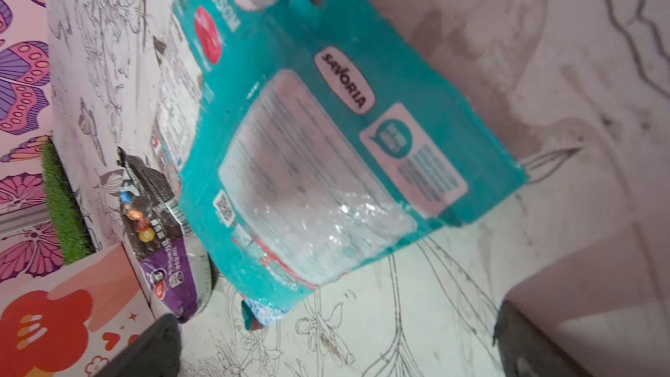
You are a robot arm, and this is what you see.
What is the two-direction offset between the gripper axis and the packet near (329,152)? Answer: left: 0.4 centimeters, up: 4.5 centimeters
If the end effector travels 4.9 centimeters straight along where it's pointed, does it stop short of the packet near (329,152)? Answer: no
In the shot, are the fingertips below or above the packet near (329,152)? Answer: below
